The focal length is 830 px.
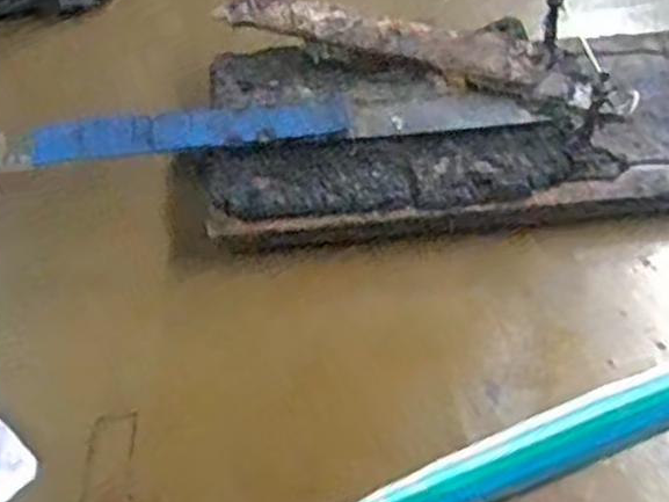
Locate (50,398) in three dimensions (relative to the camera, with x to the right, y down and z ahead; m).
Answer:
(-0.160, 0.081, 0.486)

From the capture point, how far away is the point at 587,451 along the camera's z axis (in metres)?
0.445

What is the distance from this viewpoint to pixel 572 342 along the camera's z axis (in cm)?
48.4

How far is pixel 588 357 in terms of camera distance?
0.480 m

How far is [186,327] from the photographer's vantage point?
1.656 feet

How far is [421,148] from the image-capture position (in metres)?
0.526

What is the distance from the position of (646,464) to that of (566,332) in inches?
3.28

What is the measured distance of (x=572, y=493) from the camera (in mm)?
436

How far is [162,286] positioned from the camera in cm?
51.9

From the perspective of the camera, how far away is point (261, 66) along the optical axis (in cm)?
57.7

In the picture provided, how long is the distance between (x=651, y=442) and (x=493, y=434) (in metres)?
0.082

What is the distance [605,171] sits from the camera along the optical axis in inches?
20.19

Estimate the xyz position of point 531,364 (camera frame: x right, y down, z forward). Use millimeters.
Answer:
(112, 62, 475)

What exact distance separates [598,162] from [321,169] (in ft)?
0.570

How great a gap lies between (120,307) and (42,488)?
111mm

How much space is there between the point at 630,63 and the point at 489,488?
12.71 inches

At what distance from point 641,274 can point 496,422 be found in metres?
0.134

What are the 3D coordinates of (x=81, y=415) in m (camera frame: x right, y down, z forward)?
(-0.140, 0.090, 0.479)
